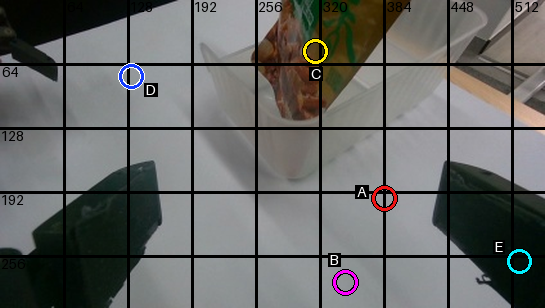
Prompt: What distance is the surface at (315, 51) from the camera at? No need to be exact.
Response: about 7 in

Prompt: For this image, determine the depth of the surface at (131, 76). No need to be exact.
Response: about 13 in

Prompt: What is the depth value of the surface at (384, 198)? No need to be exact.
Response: about 10 in

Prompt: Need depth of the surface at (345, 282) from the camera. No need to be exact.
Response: about 8 in

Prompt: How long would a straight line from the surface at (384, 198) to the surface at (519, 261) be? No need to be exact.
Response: about 7 in

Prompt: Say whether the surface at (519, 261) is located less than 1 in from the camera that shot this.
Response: nope

